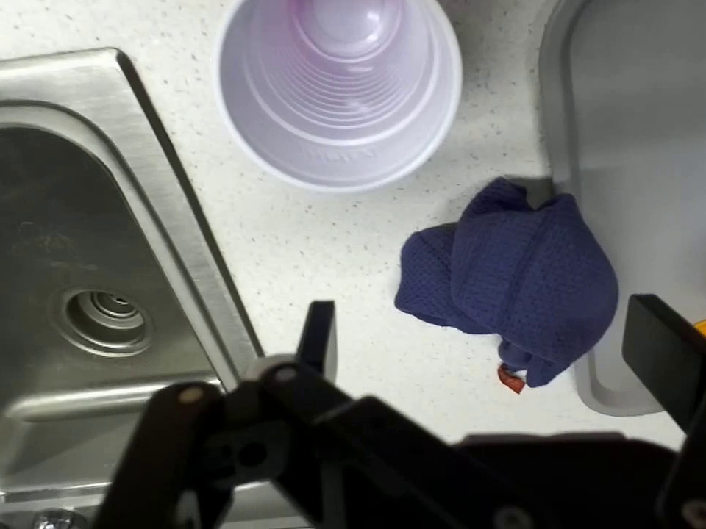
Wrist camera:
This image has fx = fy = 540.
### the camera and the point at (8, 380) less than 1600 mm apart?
yes

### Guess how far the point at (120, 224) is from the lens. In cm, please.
about 54.4 cm

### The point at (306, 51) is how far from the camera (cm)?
about 28.3 cm

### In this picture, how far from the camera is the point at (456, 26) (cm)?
about 29.6 cm

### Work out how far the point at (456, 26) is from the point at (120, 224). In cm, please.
about 39.1 cm

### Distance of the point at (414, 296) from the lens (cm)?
about 37.3 cm

